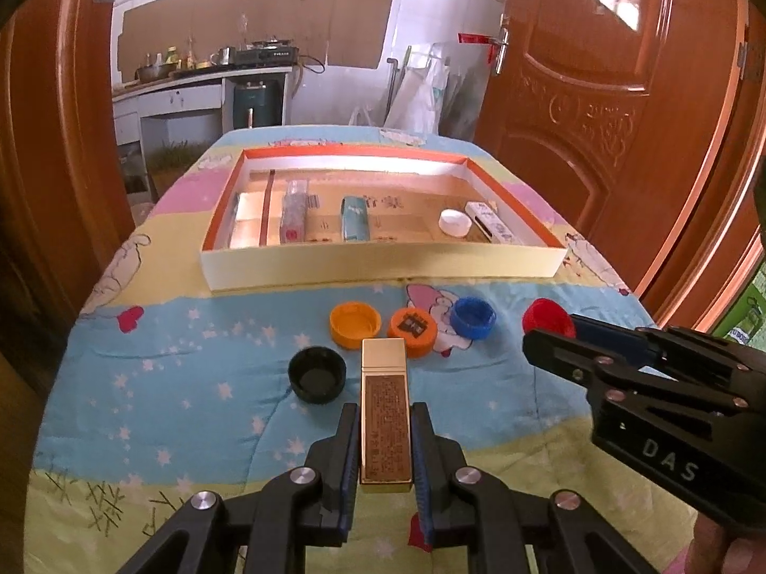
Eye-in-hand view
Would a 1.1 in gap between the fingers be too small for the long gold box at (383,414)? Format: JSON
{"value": false}

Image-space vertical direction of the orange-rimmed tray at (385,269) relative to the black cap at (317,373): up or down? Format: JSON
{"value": "up"}

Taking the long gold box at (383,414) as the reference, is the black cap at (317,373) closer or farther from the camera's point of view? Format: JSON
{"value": "farther"}

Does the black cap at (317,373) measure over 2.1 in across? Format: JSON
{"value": false}

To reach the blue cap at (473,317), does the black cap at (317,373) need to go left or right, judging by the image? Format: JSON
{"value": "right"}

